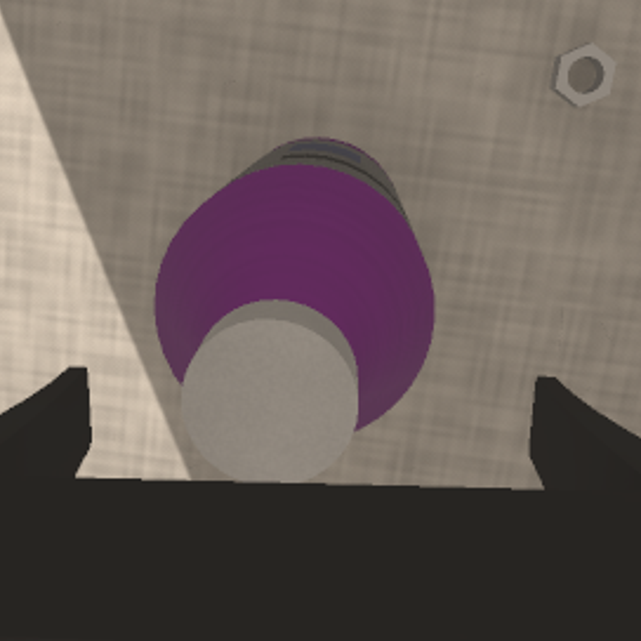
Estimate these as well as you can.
Of the spot at pixel (545,152) and the bottle at (286,354), the more remote from the camera is the spot at pixel (545,152).
The camera is separated from the nut at (599,83) by 30.2 cm.
The estimated depth of the spot at pixel (144,446) from the camera is 35.6 cm.
Of the spot at pixel (177,300) and the spot at pixel (220,107), the more distant from the viewpoint is the spot at pixel (220,107).
The spot at pixel (630,93) is at a depth of 31.1 cm.
The spot at pixel (314,109) sits 31.6 cm from the camera.
From the lens, the spot at pixel (630,116) is about 31.3 cm away.
Measured point to point, the nut at (599,83) and the bottle at (286,354) are 21.5 cm apart.
